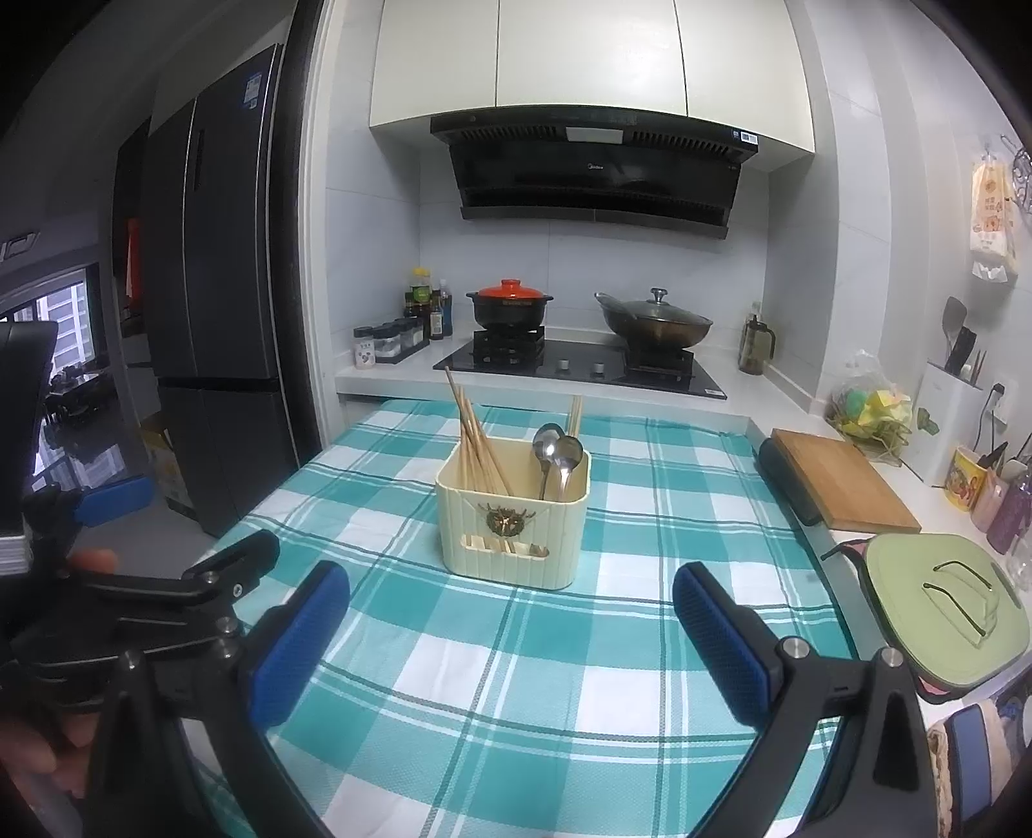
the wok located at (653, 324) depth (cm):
90
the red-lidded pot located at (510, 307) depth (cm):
102
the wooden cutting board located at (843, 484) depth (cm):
46
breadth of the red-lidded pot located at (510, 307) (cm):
20
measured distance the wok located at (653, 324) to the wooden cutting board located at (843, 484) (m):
0.59
